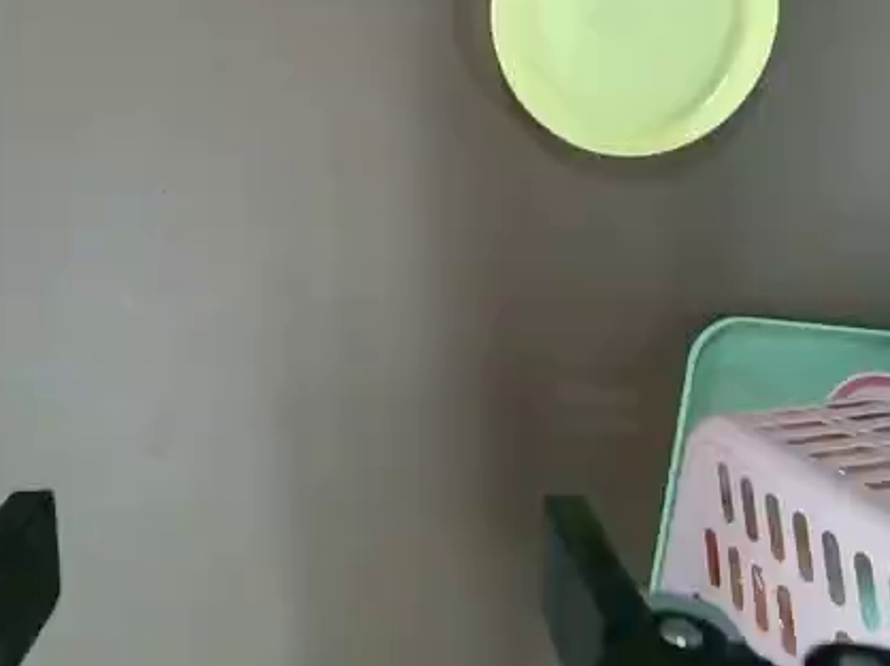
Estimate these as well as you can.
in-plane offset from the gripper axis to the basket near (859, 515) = 20.3 centimeters to the right / 7.6 centimeters down
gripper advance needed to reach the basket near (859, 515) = 15.6 centimeters
